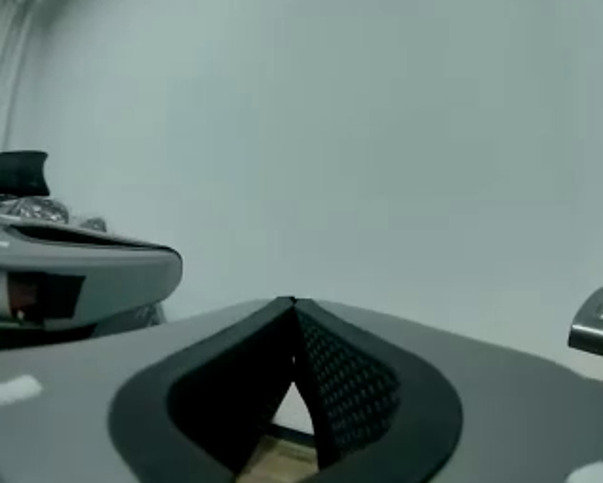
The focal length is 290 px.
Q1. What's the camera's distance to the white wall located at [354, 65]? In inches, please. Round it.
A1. 32 in

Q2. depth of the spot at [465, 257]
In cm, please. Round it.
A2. 81 cm

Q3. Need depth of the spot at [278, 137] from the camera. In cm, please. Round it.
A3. 96 cm

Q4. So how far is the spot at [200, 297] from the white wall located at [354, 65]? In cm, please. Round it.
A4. 107 cm

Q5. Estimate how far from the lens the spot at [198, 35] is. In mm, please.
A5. 999 mm

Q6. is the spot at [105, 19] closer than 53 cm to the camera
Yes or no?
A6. no

